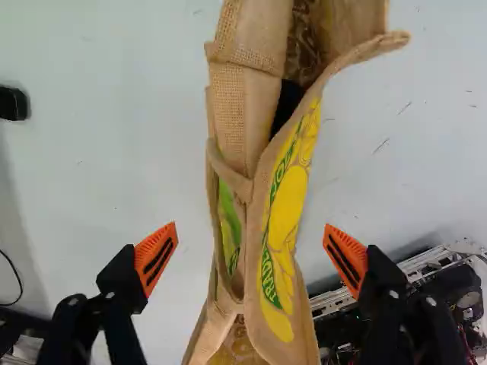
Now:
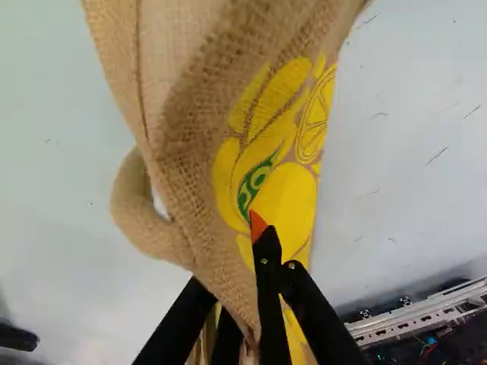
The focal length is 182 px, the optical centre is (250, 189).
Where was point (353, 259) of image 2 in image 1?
hidden
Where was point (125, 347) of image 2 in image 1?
[149, 327]
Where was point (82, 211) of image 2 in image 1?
[109, 213]
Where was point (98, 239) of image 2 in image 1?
[122, 234]
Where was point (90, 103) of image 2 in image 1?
[110, 131]
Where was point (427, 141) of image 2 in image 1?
[370, 134]
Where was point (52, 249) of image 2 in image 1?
[86, 246]
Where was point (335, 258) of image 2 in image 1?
[313, 236]
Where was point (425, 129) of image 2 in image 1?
[367, 125]
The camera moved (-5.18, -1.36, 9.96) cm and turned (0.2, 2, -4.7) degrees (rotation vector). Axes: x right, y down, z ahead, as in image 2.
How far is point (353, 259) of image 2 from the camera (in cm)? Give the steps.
Same point in image 1: hidden, so can't triangulate
Depth by eye ≈ 42.6 cm
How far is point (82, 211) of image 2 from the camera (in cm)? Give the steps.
Same point in image 1: (109, 213)
Lens distortion: small
Corrected for the turn = (109, 213) rotated by (-0.2, -2, 4.7) degrees = (97, 202)
Disparity in x = 97 - 82 = 15 px
Pixels from centre = 97 - 250 = -153 px
Depth = (focal length × move right - pixels from centre × move ahead) / disparity = (182 × (-5.18) - (-153) × 9.96) / 15 = (-942.76 - (-1523.88)) / 15 = 581.12 / 15 = 38.7 cm
